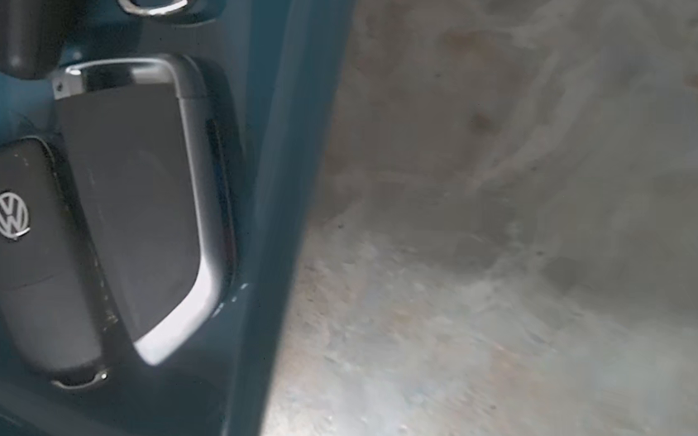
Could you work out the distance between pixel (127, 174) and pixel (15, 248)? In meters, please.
Around 0.044 m
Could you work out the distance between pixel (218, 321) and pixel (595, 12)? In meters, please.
Around 0.111 m
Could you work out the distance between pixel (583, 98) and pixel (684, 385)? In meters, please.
Around 0.061 m
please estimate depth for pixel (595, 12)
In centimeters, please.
Around 12.9 cm
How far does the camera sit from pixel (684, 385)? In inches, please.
Around 5.6 in
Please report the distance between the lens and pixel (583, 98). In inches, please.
Around 5.2 in
